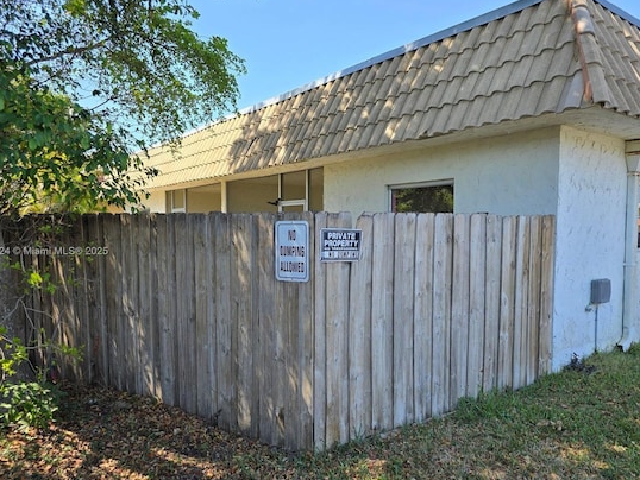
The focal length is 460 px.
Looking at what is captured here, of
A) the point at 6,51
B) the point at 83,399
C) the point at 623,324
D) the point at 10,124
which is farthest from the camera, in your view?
the point at 623,324

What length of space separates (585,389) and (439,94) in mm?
3673

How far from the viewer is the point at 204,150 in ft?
34.9

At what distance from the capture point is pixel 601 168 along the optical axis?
5512 mm

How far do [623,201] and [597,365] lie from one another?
2.18 metres

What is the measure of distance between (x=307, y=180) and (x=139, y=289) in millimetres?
4898

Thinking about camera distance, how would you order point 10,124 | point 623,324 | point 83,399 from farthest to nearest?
point 623,324
point 83,399
point 10,124

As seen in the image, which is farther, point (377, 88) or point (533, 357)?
point (377, 88)

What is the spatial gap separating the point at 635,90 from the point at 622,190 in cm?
174

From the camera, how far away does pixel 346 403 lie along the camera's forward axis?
11.6ft

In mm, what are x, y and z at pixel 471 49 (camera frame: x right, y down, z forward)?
(1801, -2261, 5448)

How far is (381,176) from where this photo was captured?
7174 mm

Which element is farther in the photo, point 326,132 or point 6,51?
point 326,132

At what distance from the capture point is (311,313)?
3.32 meters

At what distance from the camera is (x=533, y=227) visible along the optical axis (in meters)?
4.92

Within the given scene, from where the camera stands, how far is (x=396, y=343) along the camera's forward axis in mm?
3892

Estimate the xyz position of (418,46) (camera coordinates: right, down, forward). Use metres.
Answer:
(1.32, -2.60, 6.21)

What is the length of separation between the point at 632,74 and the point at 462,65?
69.2 inches

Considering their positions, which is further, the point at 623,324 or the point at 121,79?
the point at 623,324

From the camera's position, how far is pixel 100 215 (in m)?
5.05

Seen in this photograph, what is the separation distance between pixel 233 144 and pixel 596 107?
6880mm

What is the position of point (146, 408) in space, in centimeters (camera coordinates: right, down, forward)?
(-164, 160, 438)

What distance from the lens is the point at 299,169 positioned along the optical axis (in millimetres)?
8691
